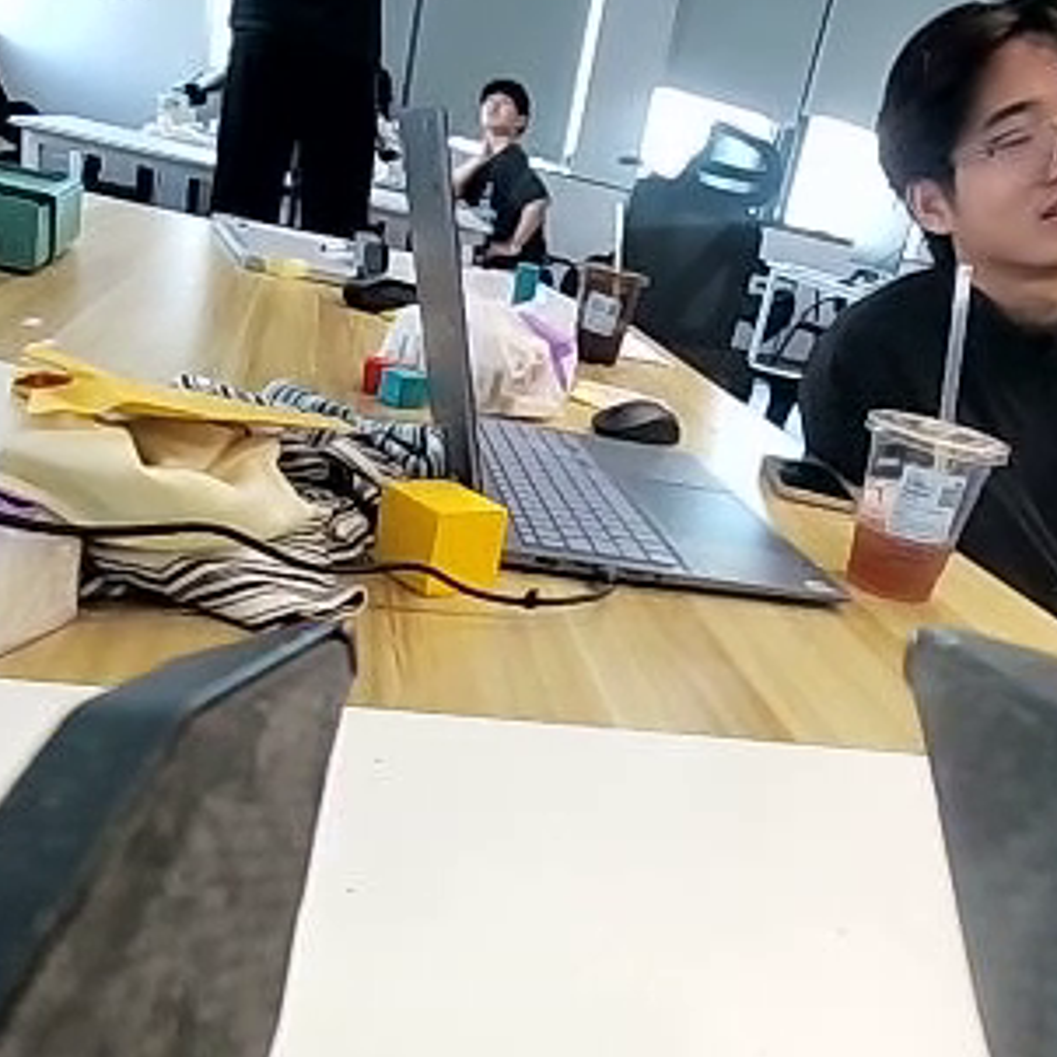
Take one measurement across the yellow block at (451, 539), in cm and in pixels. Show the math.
True size ~ 6.4 cm
Edges: (376, 539), (505, 539)
Apparent size = 505 - 376 = 129 px
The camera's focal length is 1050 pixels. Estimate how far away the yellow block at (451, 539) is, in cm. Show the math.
Distance from the camera = focal length * true size / apparent size = 1050 * 6.4 / 129 = 52.1 cm
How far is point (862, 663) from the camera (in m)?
0.55
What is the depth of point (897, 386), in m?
0.98
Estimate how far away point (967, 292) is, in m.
0.97
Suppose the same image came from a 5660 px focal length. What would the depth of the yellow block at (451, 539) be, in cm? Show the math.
Distance from the camera = focal length * true size / apparent size = 5660 * 6.4 / 129 = 280.8 cm
